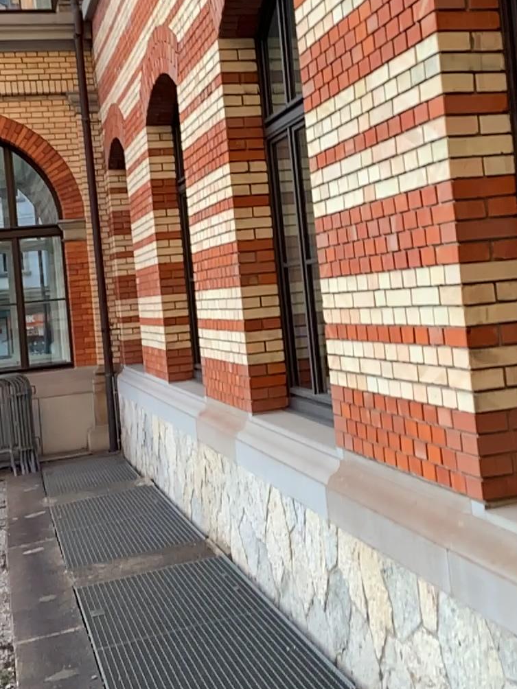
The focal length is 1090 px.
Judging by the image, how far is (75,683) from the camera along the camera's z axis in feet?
16.6

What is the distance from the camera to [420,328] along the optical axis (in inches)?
153

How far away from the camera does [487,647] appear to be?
343 centimetres

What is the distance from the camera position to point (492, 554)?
134 inches

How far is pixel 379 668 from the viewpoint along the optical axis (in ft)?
14.6

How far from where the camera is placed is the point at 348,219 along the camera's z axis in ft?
14.8

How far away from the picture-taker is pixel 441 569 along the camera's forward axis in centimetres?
375

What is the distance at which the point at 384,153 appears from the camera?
4090 millimetres

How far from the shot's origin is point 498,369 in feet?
11.7
